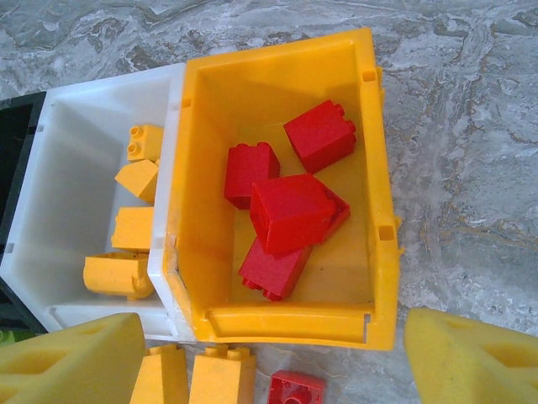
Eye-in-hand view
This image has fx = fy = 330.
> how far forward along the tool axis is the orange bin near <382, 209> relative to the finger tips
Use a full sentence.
Counting only the direction the gripper points, the orange bin near <382, 209> is ahead of the jaw tips by 72 millimeters.
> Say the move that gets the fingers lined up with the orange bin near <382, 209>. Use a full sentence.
Depth aside, aligning with the orange bin near <382, 209> needs a move of 53 millimeters right and 1 millimeter up.
